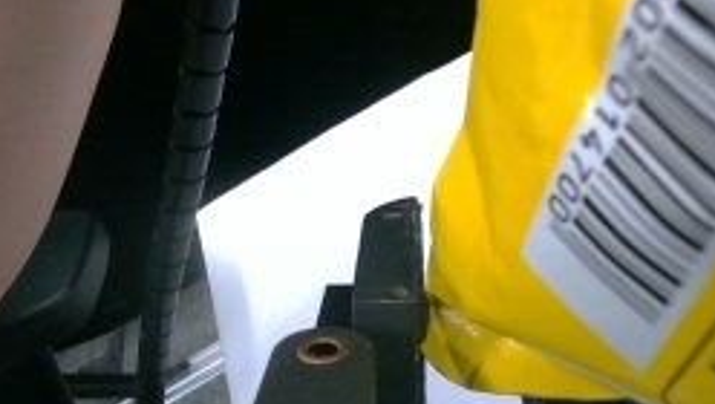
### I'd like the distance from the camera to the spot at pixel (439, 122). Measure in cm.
38.2 cm

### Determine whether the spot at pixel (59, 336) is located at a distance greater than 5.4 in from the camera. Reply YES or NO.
YES

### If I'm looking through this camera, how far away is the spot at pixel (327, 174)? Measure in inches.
15.7 in

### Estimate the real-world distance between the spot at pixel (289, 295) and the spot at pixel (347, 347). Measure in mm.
243 mm

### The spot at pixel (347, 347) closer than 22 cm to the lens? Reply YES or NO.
YES

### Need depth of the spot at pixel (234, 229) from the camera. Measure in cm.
40.2 cm

